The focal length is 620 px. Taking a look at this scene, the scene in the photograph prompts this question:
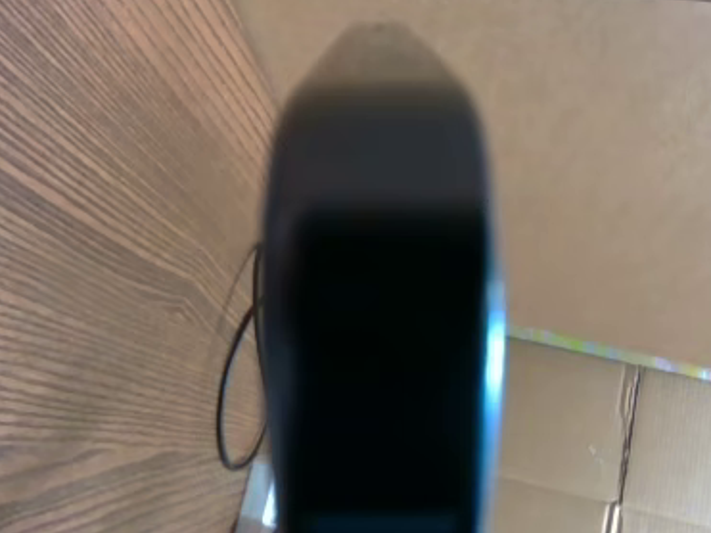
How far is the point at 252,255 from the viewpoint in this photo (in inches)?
18.79

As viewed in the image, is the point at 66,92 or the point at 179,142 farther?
the point at 179,142

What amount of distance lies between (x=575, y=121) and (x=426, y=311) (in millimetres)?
400

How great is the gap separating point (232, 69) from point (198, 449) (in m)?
0.257

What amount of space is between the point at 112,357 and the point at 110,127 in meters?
0.112

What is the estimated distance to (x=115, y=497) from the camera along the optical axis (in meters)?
0.341

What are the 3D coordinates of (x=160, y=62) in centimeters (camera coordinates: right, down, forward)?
(-9.4, -9.8, 30.6)

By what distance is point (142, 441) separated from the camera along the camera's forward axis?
0.358 meters

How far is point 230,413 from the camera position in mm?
491

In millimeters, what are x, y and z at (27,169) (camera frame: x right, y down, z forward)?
(-120, -35, 234)

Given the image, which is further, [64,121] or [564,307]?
[564,307]

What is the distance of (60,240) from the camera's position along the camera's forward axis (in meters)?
0.259

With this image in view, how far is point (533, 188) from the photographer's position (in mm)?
511

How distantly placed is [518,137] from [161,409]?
30.1 centimetres

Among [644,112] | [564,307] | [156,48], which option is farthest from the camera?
[564,307]

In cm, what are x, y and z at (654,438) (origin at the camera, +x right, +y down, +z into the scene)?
(45.8, 26.2, 92.3)

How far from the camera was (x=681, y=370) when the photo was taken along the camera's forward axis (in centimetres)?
94.5

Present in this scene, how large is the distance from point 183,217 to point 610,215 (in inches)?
14.01

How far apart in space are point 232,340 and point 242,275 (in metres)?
0.050

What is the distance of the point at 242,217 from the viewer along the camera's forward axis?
44.1cm

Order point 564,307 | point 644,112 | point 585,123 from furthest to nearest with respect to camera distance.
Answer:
point 564,307, point 585,123, point 644,112

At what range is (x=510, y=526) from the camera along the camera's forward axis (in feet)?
3.002

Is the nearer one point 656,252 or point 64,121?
point 64,121
